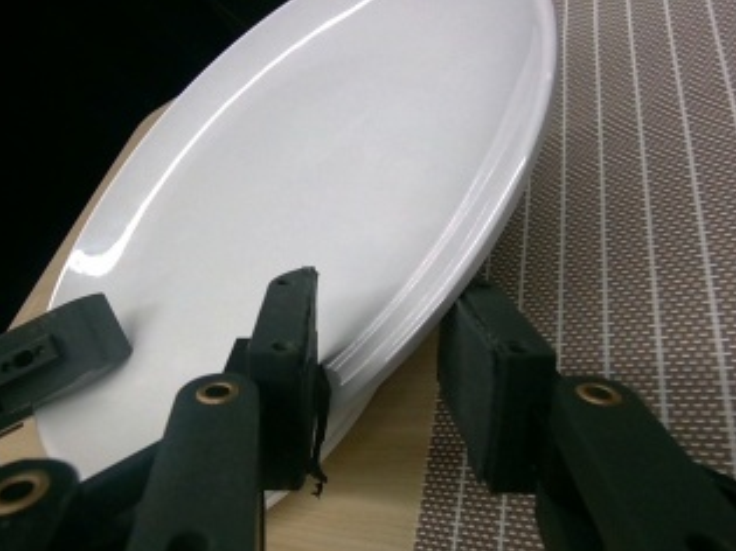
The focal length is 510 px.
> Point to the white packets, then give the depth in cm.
no white packets visible
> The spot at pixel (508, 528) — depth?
13.6 centimetres
